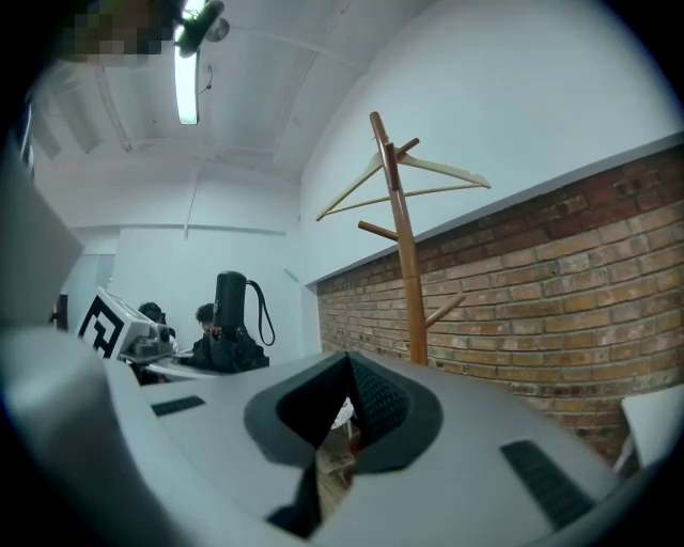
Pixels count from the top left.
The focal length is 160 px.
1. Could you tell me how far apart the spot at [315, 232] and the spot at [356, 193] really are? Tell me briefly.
approx 0.72 metres
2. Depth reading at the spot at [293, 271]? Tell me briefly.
Close to 1.97 metres.
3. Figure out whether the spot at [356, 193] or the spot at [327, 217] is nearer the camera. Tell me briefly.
The spot at [356, 193], by the look of it.
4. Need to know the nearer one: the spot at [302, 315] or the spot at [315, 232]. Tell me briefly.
The spot at [315, 232].
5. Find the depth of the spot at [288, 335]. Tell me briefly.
About 1.77 metres.
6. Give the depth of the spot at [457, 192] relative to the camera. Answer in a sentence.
It's about 0.45 metres away.
